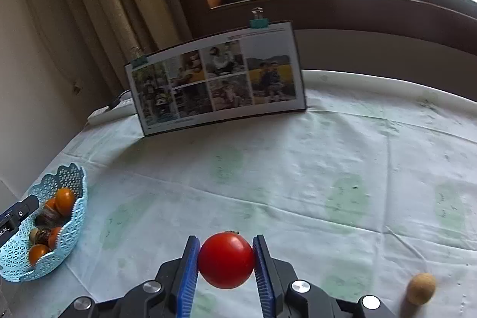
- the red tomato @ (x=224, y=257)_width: 28 mm
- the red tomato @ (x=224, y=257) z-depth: 105 mm
